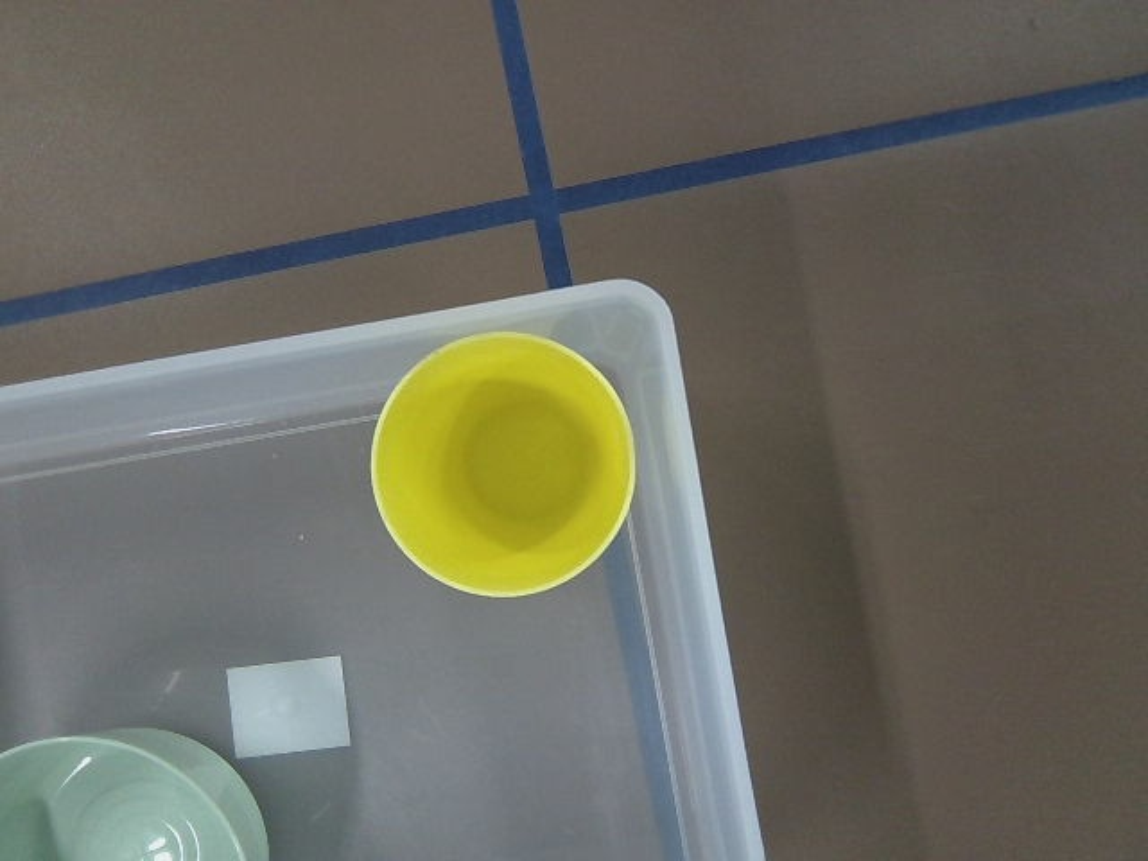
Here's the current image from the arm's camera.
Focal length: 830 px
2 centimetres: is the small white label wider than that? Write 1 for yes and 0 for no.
1
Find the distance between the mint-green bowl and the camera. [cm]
31.7 centimetres.
